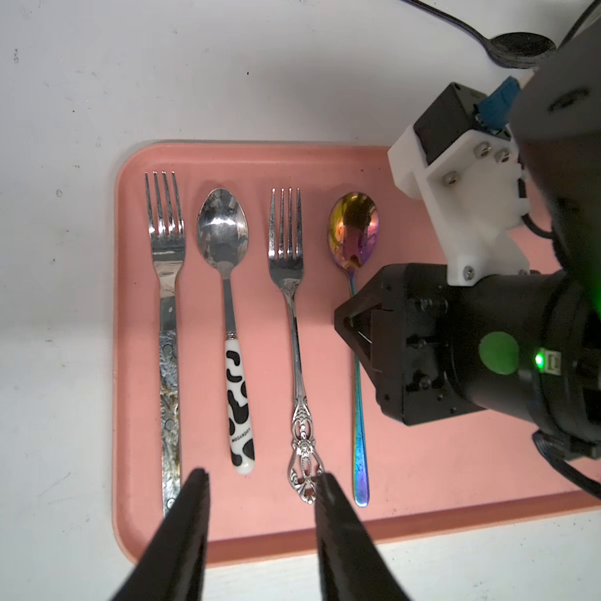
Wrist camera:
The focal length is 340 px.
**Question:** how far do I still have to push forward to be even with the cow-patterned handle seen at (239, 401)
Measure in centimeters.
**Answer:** 10.8 cm

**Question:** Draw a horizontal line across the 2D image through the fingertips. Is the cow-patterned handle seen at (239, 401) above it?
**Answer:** yes

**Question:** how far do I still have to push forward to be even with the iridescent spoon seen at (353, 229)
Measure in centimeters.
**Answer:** 17.4 cm

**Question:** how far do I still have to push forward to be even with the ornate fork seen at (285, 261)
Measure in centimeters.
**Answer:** 17.6 cm

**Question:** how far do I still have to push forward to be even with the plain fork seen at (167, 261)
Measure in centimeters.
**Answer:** 16.5 cm

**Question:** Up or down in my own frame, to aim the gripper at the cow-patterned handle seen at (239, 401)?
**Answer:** down

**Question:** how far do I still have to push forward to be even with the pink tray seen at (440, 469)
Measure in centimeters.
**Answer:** 10.5 cm

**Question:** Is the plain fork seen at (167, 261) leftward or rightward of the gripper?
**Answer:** left

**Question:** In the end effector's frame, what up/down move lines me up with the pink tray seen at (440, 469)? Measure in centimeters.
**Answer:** down 13.4 cm

